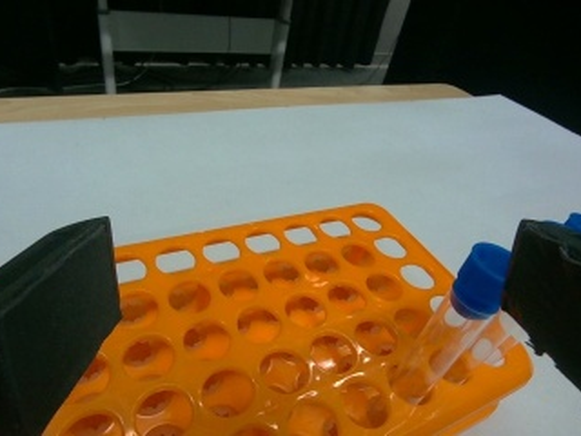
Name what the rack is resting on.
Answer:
a white-covered table
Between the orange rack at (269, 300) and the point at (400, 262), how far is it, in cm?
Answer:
The distance is about 7.8 centimetres.
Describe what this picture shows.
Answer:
An orange rack with rows of round holes sits on a white-covered table, holding a clear tube with a blue cap, with dark gripper fingers at both sides of the view.
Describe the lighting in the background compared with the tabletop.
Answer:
darker than the tabletop
